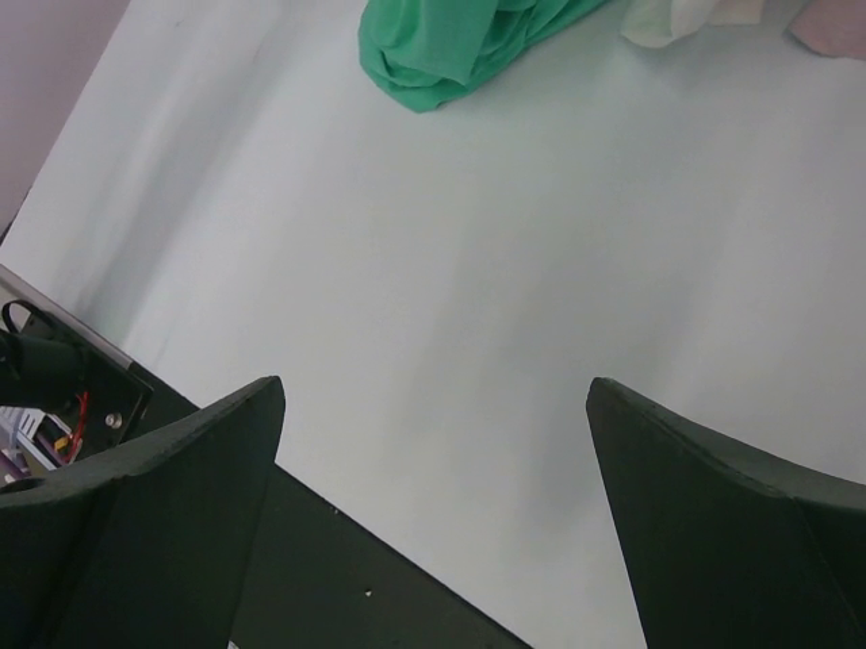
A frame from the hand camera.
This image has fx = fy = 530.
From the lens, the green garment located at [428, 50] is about 12.3 inches away.
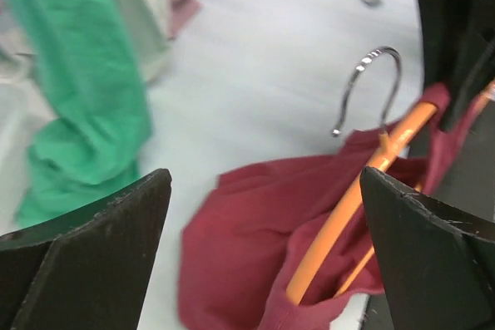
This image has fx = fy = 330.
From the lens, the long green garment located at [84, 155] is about 14.0 inches away.
